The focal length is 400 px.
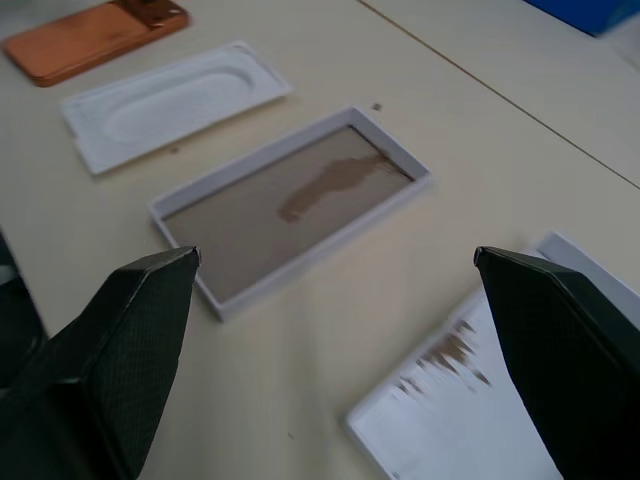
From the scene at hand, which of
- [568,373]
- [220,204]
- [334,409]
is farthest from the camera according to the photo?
[220,204]

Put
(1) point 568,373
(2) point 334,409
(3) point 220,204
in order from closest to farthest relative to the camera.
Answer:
(1) point 568,373
(2) point 334,409
(3) point 220,204

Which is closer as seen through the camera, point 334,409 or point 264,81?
point 334,409

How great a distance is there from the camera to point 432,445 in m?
0.18

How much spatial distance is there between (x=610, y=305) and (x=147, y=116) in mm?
334

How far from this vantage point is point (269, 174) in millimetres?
279

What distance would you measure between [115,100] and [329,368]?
0.906ft

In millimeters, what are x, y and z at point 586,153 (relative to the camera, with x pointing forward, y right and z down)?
(299, 208, -65)

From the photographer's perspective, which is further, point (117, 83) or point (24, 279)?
point (117, 83)

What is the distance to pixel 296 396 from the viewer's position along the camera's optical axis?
0.19 metres

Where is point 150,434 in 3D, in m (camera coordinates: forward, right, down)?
(0.069, -0.030, 0.036)

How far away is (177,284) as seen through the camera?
8.6 centimetres

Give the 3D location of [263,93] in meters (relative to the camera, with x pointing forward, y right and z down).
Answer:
(0.335, -0.046, -0.124)

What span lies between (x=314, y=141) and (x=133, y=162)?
0.446ft

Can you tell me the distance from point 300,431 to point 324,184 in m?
0.16

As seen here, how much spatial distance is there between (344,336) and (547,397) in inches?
5.74

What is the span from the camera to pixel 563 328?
0.220 ft

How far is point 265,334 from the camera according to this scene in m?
0.21

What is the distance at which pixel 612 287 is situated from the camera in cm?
21.8

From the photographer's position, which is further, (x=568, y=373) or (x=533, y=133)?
(x=533, y=133)

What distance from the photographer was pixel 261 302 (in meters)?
0.22

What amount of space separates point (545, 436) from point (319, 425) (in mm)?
132

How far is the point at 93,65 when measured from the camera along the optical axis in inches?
13.41
